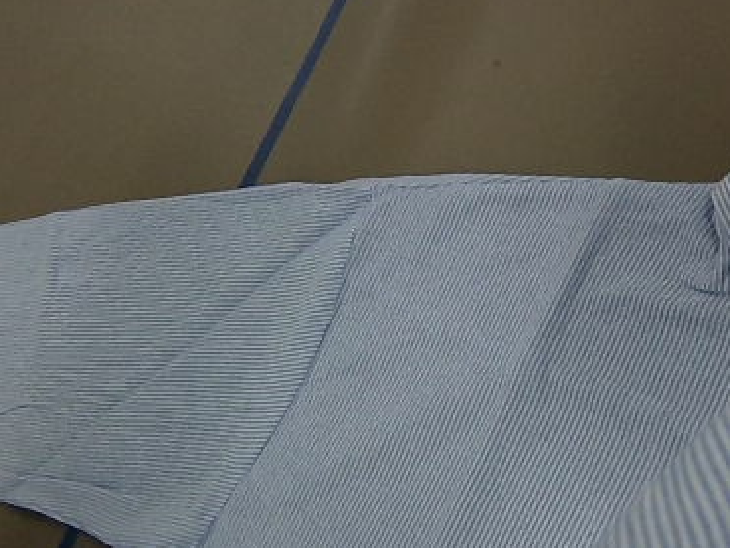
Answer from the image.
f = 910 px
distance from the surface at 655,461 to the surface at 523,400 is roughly 0.065 metres
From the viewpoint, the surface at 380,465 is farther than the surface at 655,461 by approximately 0.063 metres.
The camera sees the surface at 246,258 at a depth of 0.516 metres.
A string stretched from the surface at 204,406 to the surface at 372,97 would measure 0.192 metres.
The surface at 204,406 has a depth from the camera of 0.495 metres.
